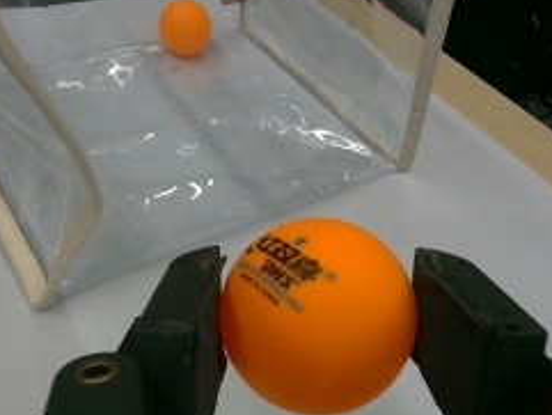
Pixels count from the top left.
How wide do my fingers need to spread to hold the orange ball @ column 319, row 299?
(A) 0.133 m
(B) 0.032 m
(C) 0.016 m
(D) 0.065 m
B
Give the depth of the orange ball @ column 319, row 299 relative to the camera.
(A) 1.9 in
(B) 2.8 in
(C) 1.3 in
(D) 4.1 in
B
